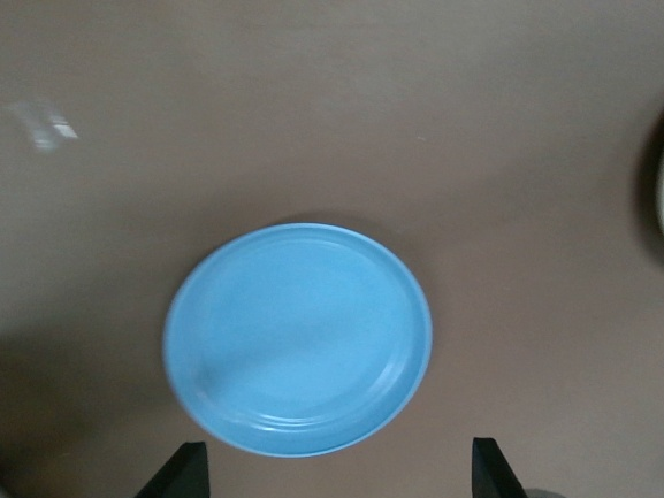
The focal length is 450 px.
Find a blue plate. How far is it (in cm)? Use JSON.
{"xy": [297, 332], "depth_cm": 35.6}
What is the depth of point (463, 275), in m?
0.38
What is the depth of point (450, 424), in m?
0.43
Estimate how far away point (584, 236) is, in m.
0.39
